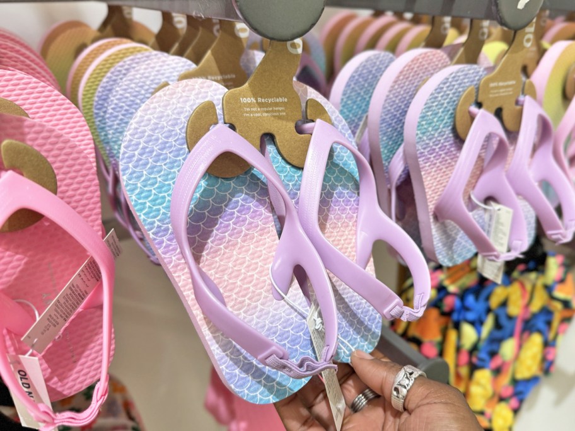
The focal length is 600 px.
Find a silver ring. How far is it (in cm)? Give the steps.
Location: (403, 385)
Edge pixels: (393, 408), (412, 367)
Apparent span = sqrt((412 - 393)^2 + (408 - 367)^2) = 45 px
Actual span: about 2.3 cm
Distance from the camera = focal length * actual span / apparent span = 600 * 2.3 / 45 = 30.7 cm
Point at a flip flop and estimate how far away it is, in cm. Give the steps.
Location: (213, 241)
Edge pixels: (152, 97), (286, 394)
Apparent span = sqrt((286 - 152)^2 + (394 - 97)^2) = 326 px
Actual span: about 14.7 cm
Distance from the camera = focal length * actual span / apparent span = 600 * 14.7 / 326 = 27.1 cm
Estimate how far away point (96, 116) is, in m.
0.297
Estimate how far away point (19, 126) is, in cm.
23.9
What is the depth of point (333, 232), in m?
0.297
